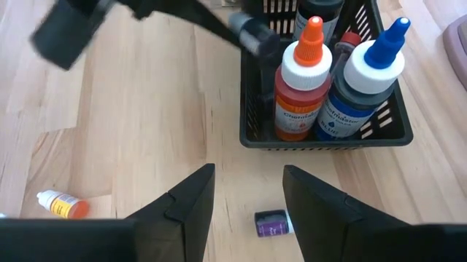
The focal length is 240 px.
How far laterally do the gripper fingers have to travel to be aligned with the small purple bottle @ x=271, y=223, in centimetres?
2.0 centimetres right.

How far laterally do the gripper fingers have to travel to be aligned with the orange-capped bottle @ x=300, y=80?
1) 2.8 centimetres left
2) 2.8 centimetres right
2

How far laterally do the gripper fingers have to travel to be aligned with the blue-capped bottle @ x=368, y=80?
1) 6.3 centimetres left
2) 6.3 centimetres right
2

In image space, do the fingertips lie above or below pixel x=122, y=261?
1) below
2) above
2

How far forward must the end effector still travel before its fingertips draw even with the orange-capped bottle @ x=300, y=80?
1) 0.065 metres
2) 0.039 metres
2

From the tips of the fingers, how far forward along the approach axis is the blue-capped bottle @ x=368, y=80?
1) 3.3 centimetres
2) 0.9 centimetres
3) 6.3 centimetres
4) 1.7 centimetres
1

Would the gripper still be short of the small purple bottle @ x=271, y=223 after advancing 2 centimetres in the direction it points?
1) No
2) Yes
2

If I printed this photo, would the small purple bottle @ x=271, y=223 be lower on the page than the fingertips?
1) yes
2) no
1

